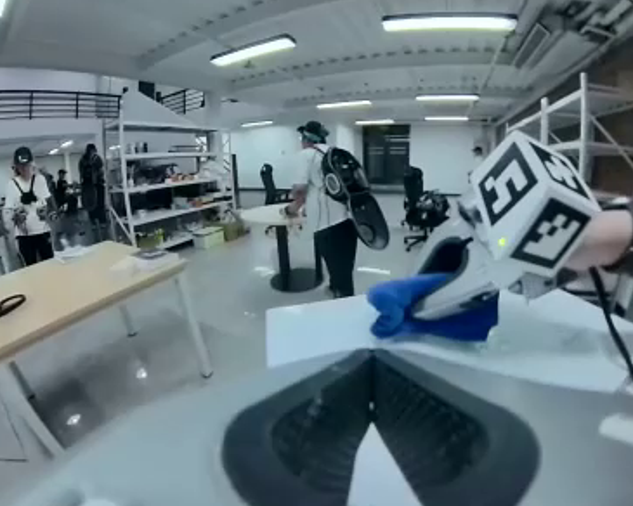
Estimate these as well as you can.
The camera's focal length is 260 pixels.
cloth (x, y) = (463,328)
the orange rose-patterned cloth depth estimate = Not found.
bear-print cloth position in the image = No bear-print cloth in this image.
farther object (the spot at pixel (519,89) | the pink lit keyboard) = Pink lit keyboard not found.
